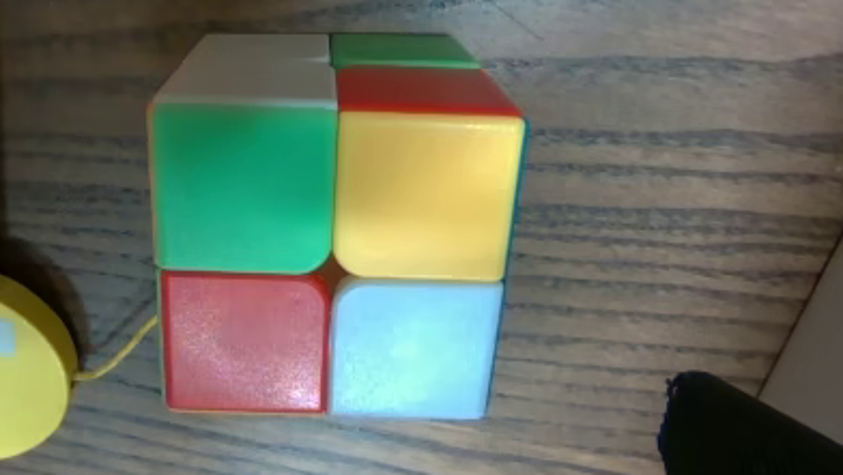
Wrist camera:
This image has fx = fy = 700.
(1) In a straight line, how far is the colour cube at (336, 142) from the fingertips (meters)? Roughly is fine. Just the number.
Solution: 0.03
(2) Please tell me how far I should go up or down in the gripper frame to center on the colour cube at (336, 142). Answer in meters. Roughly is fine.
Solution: up 0.03
